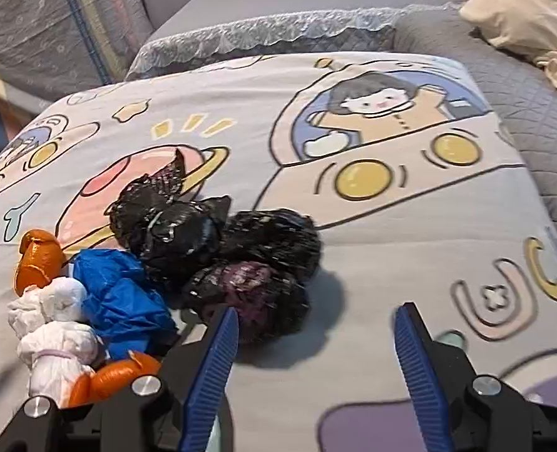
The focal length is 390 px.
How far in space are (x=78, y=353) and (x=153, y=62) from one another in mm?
1271

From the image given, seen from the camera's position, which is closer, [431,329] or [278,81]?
[431,329]

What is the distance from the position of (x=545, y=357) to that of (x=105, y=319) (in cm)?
25.9

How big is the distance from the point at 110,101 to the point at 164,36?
35.95 inches

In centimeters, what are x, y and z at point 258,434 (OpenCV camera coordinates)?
(-1.2, 10.6, 17.5)

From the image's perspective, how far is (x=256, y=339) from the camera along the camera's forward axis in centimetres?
19.4

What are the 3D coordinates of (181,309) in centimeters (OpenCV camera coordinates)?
(-6.5, 5.5, 24.5)

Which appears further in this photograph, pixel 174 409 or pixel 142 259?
pixel 142 259

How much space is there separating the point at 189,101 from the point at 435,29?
0.807 meters

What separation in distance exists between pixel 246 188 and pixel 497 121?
10.50 inches

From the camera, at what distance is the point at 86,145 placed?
17.09 inches

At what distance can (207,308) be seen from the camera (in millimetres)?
196

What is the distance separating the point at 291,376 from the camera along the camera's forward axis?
0.641 feet

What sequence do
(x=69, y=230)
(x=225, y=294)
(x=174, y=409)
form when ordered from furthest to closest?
(x=69, y=230) > (x=225, y=294) > (x=174, y=409)

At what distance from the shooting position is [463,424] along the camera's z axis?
0.214 feet

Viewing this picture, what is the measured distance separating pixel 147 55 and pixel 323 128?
1137 mm

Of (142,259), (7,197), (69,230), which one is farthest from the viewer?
(7,197)

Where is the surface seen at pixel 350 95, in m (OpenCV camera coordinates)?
(0.076, -0.140, 0.393)

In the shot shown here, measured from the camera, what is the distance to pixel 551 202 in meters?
0.446

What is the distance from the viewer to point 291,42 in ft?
3.910

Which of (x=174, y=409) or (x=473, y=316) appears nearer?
(x=174, y=409)

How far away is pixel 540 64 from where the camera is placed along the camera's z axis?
2.158 feet

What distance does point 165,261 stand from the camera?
0.775 ft
